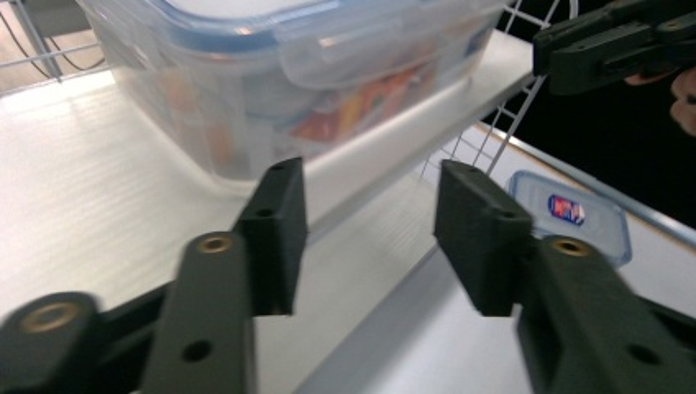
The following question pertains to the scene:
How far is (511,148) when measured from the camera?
1.722 feet

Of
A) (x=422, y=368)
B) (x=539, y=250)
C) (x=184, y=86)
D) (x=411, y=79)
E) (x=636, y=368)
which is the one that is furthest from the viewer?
(x=422, y=368)

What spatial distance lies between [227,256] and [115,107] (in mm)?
139

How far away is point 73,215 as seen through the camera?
124mm

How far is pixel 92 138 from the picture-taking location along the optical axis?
0.15 m

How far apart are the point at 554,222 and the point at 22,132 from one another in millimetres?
474

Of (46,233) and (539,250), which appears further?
(46,233)

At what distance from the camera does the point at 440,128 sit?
0.18 meters

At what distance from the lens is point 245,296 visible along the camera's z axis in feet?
0.20

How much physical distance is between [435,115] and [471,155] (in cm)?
33.2

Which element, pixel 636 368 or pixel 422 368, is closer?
pixel 636 368

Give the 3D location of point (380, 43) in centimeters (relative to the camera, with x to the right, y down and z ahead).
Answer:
(1.2, -5.3, 12.3)

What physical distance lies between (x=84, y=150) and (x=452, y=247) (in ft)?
0.49

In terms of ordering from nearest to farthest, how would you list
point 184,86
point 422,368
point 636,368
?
point 636,368 → point 184,86 → point 422,368

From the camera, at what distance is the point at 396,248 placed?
0.36m

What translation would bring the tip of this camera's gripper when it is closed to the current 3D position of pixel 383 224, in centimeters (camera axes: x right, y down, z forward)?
(2.8, 2.3, 26.3)

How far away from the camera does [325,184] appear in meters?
0.14

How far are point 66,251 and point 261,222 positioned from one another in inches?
3.17

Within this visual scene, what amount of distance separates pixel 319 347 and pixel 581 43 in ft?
0.86

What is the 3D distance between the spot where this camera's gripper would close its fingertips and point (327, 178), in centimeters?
4.1

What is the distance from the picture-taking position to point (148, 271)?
0.11 m

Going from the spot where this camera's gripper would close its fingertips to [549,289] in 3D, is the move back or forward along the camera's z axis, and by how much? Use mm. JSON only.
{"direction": "back", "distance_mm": 47}

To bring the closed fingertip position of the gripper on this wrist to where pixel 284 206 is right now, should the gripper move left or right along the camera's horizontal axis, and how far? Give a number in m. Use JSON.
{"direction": "left", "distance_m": 0.026}

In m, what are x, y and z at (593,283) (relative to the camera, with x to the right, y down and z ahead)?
(0.044, 0.015, 0.062)

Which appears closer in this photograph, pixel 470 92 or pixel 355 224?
pixel 470 92

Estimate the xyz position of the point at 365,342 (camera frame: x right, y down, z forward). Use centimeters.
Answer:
(1.6, 12.6, 30.7)

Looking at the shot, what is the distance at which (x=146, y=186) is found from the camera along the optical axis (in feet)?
0.45
